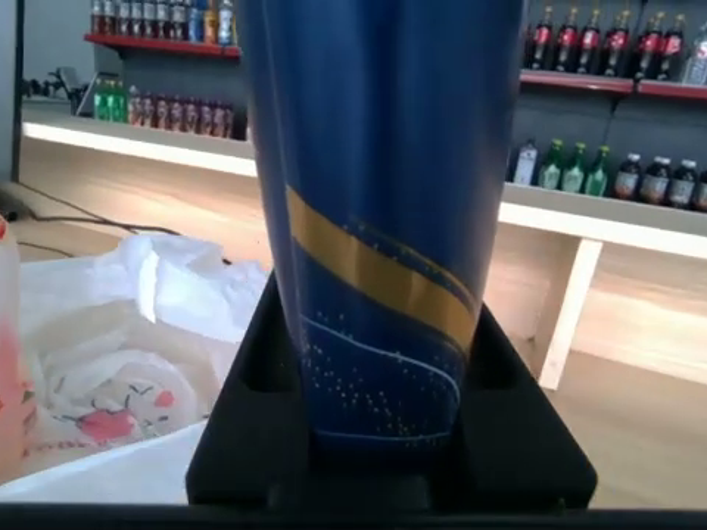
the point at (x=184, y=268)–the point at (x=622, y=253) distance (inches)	15
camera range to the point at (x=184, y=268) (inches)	11
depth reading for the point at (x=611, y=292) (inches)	19
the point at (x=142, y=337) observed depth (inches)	14
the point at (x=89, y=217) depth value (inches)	27
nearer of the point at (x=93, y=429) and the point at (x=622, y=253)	point at (x=93, y=429)
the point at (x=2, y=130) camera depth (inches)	21
